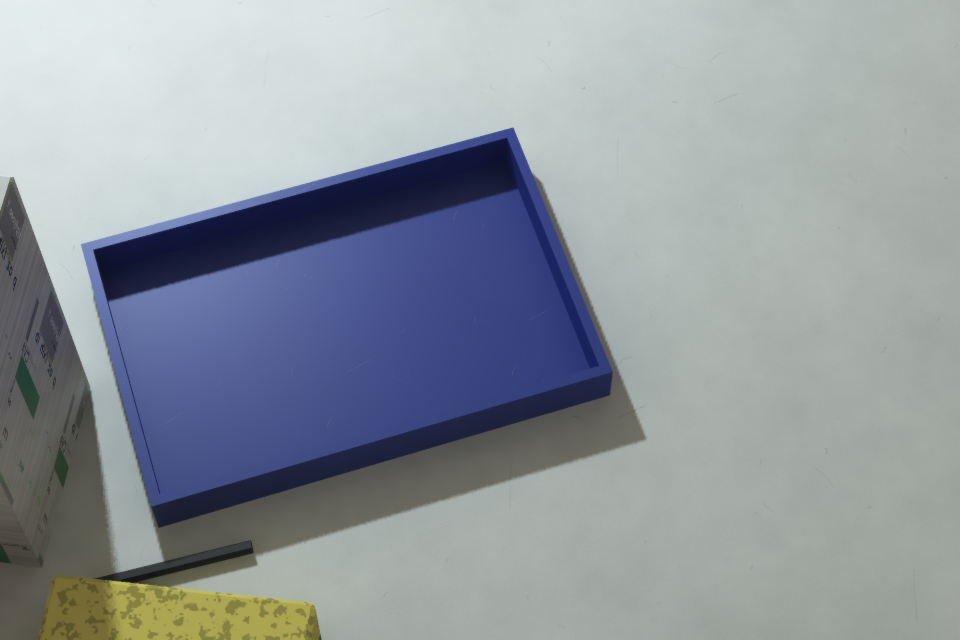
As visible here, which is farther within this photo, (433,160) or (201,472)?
(433,160)

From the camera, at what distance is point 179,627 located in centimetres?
79.8

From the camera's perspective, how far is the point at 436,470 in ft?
2.859

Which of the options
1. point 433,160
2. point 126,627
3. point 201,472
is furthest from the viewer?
point 433,160

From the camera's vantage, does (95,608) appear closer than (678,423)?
Yes

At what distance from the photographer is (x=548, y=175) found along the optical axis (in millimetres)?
947

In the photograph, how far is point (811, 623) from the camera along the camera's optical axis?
0.837 metres

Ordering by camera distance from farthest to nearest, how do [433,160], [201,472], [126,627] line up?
[433,160] > [201,472] > [126,627]

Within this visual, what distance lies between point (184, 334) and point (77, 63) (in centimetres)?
16.5

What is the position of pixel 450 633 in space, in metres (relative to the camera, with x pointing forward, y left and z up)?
(0.835, 0.012, -0.130)

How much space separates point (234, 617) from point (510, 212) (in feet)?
0.792

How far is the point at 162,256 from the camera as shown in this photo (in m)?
0.921

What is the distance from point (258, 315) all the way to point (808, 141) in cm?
27.3

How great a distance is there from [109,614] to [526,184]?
0.272m

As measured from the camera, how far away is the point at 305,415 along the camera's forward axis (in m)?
0.881

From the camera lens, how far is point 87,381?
2.901 ft

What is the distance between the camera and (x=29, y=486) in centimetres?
81.5

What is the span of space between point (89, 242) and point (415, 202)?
15.0 cm

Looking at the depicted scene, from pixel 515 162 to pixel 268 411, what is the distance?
0.535 ft

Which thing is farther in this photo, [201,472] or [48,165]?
[48,165]

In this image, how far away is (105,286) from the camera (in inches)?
35.96

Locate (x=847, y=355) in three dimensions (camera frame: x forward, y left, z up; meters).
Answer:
(0.899, -0.164, -0.016)

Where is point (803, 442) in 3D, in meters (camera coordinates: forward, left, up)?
(0.878, -0.141, -0.053)
